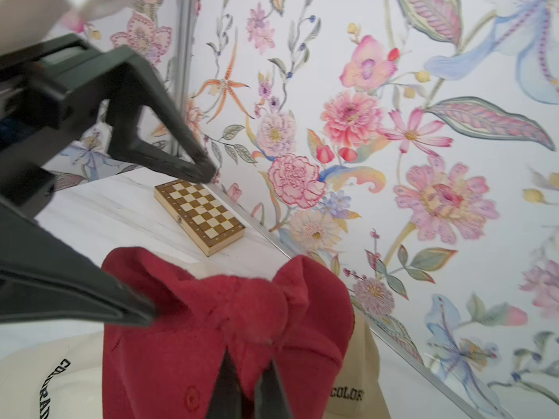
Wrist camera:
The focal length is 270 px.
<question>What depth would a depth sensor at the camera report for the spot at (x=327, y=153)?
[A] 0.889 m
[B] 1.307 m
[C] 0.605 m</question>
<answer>C</answer>
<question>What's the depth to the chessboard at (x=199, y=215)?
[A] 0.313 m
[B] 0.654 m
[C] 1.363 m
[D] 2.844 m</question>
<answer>B</answer>
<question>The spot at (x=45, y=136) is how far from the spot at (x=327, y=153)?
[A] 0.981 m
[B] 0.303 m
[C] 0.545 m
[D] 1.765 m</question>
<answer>C</answer>
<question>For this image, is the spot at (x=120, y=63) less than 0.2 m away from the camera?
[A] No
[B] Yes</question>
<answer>B</answer>
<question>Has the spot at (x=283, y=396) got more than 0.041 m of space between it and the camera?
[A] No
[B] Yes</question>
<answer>B</answer>
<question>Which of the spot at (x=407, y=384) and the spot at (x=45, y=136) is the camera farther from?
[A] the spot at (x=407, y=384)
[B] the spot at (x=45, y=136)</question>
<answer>A</answer>
